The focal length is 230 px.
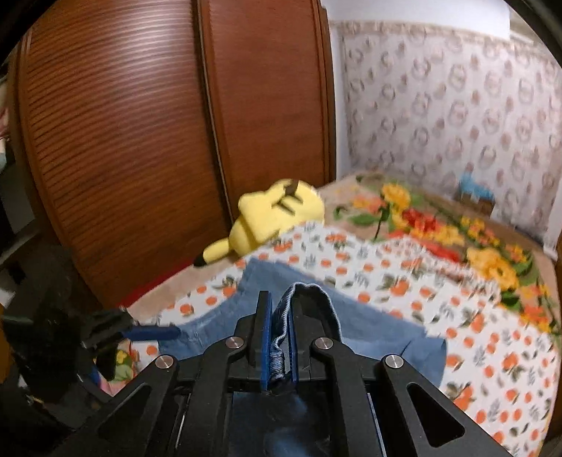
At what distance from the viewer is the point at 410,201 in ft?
3.407

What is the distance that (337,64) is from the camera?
172.9cm

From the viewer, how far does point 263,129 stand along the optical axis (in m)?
1.073

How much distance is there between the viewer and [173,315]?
375mm

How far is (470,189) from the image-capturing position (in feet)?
4.377

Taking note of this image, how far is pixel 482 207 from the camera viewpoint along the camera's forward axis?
1.231 metres

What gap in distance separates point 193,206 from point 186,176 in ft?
0.438

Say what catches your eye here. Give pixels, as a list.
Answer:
- pants [374, 333]

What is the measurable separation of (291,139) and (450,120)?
4.279 ft

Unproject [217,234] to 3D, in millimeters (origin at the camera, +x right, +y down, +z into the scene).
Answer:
(-298, 25, 1067)

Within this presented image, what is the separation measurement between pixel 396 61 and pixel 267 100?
4.276 feet

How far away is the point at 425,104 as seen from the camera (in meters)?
1.409

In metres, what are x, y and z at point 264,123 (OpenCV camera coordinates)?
(-0.083, -0.513, 1.061)

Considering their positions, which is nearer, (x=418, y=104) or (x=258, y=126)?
(x=258, y=126)

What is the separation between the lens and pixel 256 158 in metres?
1.099

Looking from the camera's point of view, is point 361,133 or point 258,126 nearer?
point 258,126

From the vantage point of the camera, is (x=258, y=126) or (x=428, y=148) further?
(x=428, y=148)

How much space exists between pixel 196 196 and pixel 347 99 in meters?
1.687
